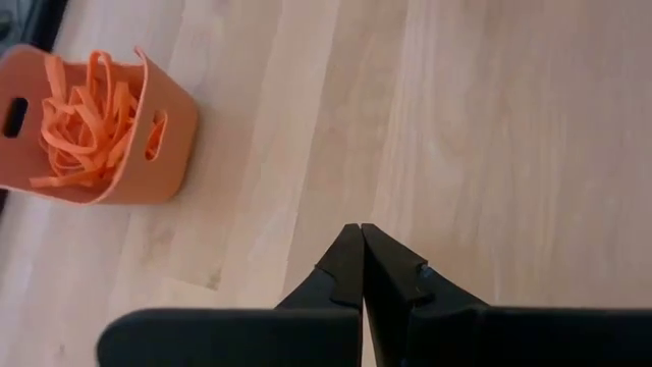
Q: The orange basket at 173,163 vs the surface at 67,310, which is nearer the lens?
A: Looks like the orange basket at 173,163.
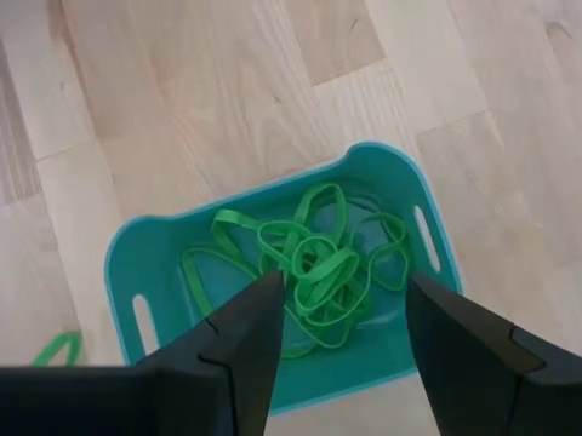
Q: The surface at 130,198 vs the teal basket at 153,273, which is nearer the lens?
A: Looks like the teal basket at 153,273.
